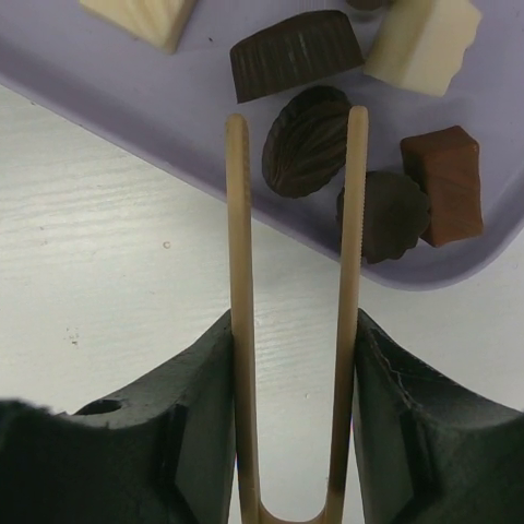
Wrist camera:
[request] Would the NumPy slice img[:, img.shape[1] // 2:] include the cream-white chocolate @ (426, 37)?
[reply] Yes
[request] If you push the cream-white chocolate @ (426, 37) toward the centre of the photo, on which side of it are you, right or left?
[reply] Right
